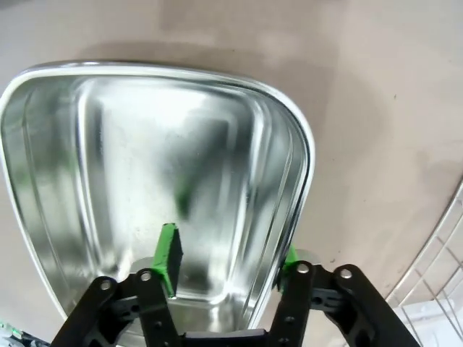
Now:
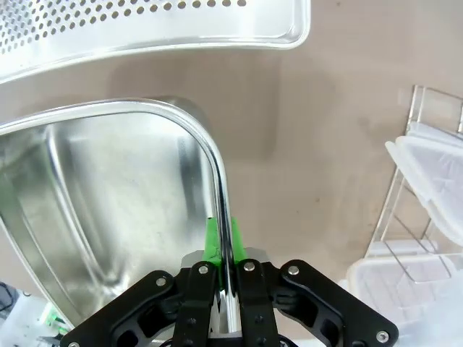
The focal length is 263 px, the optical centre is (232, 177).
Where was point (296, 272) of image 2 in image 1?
on the gripper
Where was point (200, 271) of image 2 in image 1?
on the gripper
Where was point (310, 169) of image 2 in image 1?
[333, 221]
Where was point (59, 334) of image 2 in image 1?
[13, 335]
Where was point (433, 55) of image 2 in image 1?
out of view
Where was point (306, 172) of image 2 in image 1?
[325, 224]
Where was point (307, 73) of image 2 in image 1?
[360, 67]
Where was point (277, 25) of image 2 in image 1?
out of view
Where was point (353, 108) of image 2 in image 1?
[413, 136]
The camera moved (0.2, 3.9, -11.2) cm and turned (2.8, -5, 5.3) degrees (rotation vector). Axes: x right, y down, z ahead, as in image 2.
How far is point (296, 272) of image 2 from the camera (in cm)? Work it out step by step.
In image 1: it moves with the camera, so can't triangulate
Depth ≈ 10.1 cm
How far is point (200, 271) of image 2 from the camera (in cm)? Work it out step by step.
In image 1: it moves with the camera, so can't triangulate
Depth ≈ 10.6 cm
